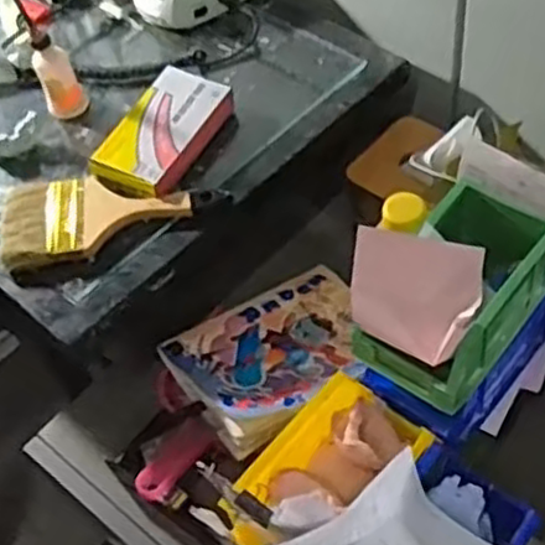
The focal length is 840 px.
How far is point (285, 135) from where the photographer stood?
895 mm

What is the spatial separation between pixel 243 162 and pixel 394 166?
176 mm

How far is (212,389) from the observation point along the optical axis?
0.81 m

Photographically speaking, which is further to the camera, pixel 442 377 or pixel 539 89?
pixel 539 89

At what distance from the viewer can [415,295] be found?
0.66 m

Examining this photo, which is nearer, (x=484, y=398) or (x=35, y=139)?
(x=484, y=398)

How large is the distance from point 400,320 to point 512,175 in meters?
0.17

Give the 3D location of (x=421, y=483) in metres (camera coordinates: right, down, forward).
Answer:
(0.118, 0.167, 0.659)

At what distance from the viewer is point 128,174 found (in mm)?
839

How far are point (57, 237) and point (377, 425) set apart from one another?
1.145 ft

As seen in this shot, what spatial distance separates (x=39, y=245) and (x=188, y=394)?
0.669 ft

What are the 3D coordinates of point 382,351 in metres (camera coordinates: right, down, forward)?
(0.089, 0.064, 0.678)

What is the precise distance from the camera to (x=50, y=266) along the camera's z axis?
0.82 meters

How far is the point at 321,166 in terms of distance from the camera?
1.04 metres

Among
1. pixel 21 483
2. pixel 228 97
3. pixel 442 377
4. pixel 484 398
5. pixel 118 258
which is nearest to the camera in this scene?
pixel 442 377

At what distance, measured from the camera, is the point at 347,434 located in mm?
683

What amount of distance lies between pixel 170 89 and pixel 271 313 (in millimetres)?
261

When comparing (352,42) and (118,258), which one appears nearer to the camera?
(118,258)

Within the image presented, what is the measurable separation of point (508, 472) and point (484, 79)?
17.21 inches

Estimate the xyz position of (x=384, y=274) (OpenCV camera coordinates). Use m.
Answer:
(0.089, 0.001, 0.662)

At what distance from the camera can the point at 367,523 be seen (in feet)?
1.97

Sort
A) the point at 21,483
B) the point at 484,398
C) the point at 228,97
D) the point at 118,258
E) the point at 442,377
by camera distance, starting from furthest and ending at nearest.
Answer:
the point at 21,483, the point at 228,97, the point at 118,258, the point at 484,398, the point at 442,377

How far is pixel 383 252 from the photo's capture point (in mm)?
669
